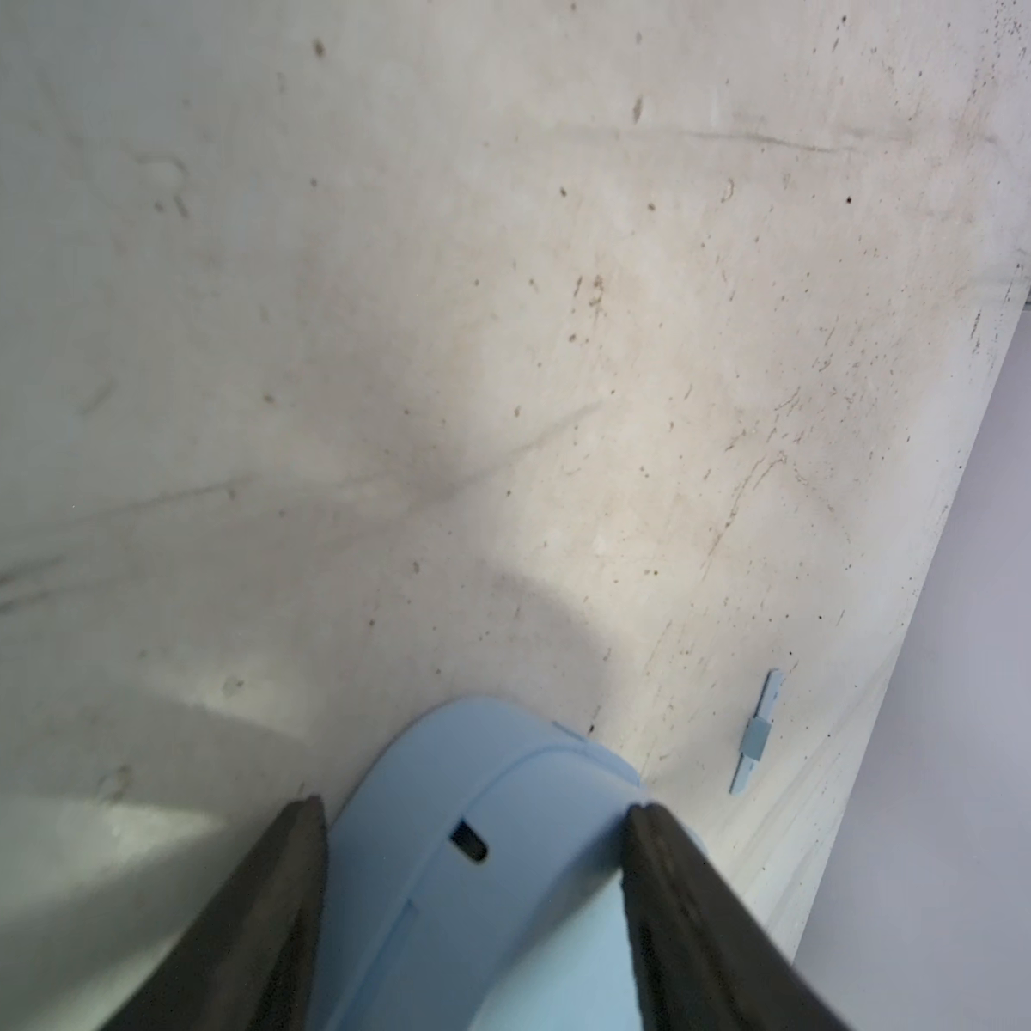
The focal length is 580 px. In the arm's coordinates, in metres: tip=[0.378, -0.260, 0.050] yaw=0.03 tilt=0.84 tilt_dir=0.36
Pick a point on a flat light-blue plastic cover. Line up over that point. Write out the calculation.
Flat light-blue plastic cover: pixel (756, 733)
Where the gripper would land: (482, 836)
Error right in the picture ≈ 0.194 m
Error up in the picture ≈ -0.080 m (as if seen from straight overhead; perspective puts the point's pixel above the landing spot)
Picture right, in the arm's axes = (cos(yaw), sin(yaw)) = (cos(0.03), sin(0.03)) = (1.000, 0.030)
Picture up, in the arm's axes = (-sin(yaw), cos(yaw)) = (-0.030, 1.000)
Move = error right × picture right + error up × picture up = 0.194 × (1.000, 0.030) + (-0.080) × (-0.030, 1.000) = (0.196, -0.074) m
Goal = tip + move = (0.378, -0.260) + (0.196, -0.074) = (0.574, -0.334) m
Length of the move = √(0.196² + (-0.074)²) = 0.210 m
Lined up already (within 0.02 m)? 0.210 ≥ 0.02, so no
